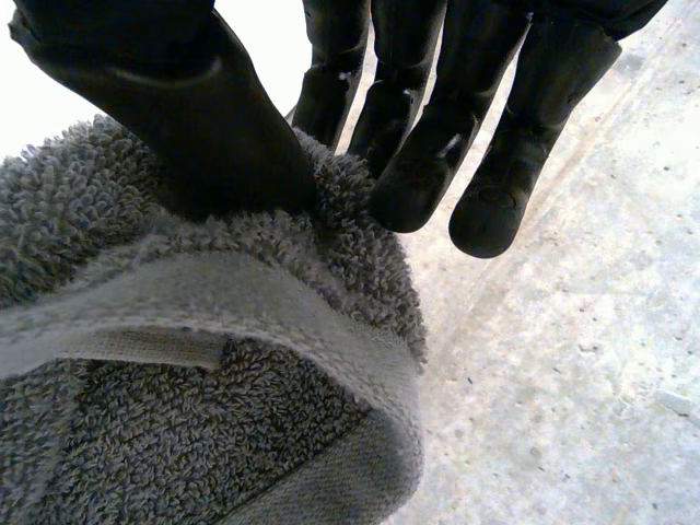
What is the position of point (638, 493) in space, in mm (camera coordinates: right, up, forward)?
(375, -302, 548)

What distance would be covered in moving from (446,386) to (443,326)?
9.5 cm

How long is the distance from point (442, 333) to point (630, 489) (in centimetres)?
31.4

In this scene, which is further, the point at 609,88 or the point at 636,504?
the point at 609,88

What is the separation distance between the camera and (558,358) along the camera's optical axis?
2.079 ft

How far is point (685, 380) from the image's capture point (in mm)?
575

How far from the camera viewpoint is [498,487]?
0.60 m

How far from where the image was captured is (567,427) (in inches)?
23.57

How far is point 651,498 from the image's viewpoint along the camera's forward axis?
54.2cm

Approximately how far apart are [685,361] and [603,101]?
445mm

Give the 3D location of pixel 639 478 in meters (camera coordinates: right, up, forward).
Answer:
(0.380, -0.285, 0.553)

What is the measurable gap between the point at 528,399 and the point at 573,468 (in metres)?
0.10

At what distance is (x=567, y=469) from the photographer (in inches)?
22.84

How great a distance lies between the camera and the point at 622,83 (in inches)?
29.16

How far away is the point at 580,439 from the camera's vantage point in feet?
1.93

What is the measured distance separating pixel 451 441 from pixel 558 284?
292 millimetres

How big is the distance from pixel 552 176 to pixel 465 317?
0.941 feet

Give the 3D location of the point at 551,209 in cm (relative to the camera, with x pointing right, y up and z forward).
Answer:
(34.2, 8.2, 71.4)

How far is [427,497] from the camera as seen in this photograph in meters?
0.62
